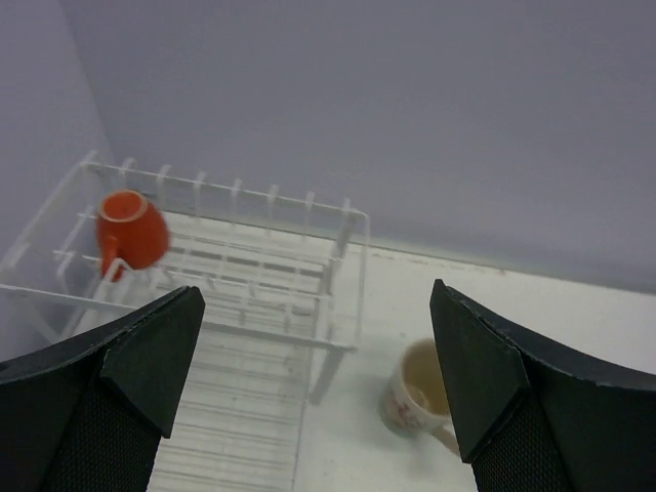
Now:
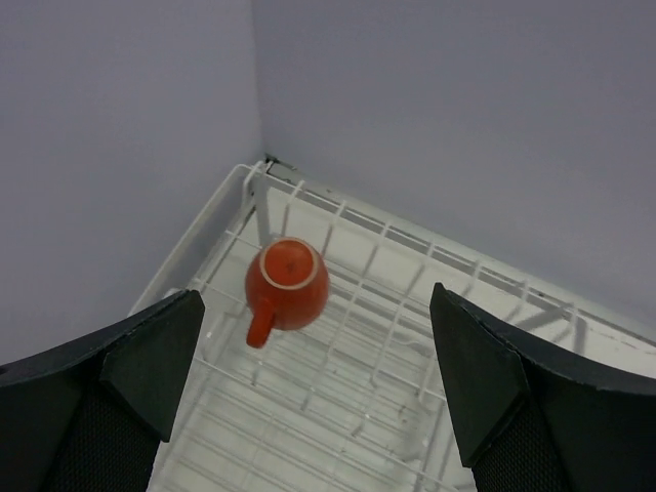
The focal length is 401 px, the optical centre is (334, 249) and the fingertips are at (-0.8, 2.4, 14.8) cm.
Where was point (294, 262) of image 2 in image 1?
[126, 201]
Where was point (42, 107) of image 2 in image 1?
out of view
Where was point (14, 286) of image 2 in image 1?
out of view
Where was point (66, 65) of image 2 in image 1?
out of view
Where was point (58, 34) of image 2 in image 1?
out of view
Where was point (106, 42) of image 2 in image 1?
out of view
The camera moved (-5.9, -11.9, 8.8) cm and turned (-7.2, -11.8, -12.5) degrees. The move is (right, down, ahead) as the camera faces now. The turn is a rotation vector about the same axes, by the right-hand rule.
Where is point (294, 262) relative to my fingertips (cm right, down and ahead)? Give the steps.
Same point in image 1: (126, 201)
Lens distortion: small
With the camera's turn undone = (126, 201) rotated by (7.2, 11.8, 12.5) degrees = (237, 121)
Parallax in y = 121 − 262 = -141 px
Pixels from centre = 121 − 249 = -128 px
Depth = (focal length × move down − pixels from centre × move ahead) / parallax = (401 × (-11.9) − (-128) × 8.8) / (-141) = (-4771.9 − (-1126.4)) / (-141) = -3645.5 / (-141) = 25.9 cm
Right of the camera = (x − centre x) × depth / focal length = (294 − 334) × 25.9 / 401 = -2.6 cm
Down from the camera = (y − centre y) × depth / focal length = (262 − 249) × 25.9 / 401 = 0.8 cm
From the fingertips = (right, down, depth) − fingertips = (-2.6, 0.8, 25.9) − (-0.8, 2.4, 14.8) = (-1.8, -1.6, 11.1) cm
Is that point where the fingertips would close? no
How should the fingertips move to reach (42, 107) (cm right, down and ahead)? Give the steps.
Same point in image 1: out of view, so can't triangulate
Estimated depth ≈ 23.8 cm
Right of the camera ≈ -17.6 cm
Down from the camera ≈ -8.6 cm
From the fingertips = (right, down, depth) − fingertips = (-17.6, -8.6, 23.8) − (-0.8, 2.4, 14.8) = (-16.8, -11.0, 9.0) cm
Is that point where the fingertips would close? no
